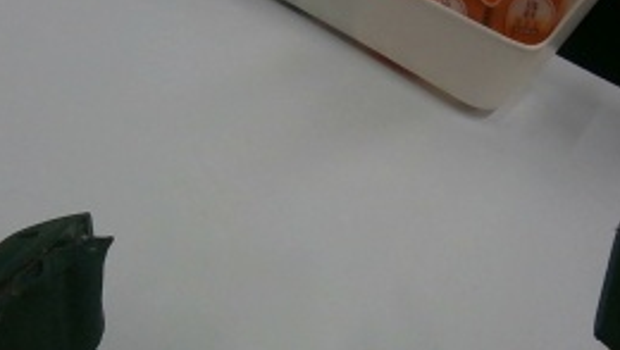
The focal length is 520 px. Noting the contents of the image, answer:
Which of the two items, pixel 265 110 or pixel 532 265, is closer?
pixel 532 265

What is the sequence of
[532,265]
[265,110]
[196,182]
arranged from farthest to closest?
1. [265,110]
2. [532,265]
3. [196,182]

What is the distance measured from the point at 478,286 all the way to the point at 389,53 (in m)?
0.188

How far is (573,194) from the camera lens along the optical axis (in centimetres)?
30.9

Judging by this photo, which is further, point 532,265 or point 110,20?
point 110,20

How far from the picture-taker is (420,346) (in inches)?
7.27

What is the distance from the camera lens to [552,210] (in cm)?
28.7

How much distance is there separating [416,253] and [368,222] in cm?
2.5

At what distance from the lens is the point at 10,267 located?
68 mm

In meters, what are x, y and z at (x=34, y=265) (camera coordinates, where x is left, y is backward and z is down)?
(0.038, -0.069, 0.012)

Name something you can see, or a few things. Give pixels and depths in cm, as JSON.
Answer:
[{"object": "tray", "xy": [416, 34], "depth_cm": 33.6}]

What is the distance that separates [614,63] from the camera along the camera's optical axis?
515 millimetres

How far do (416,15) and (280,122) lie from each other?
0.123 meters

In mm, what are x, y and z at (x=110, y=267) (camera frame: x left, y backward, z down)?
(67, -170, 31)

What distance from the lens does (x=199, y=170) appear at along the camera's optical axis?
22.2 cm

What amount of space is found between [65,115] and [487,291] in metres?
0.196

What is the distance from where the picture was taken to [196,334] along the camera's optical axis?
16.0 centimetres

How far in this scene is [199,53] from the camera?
0.979ft
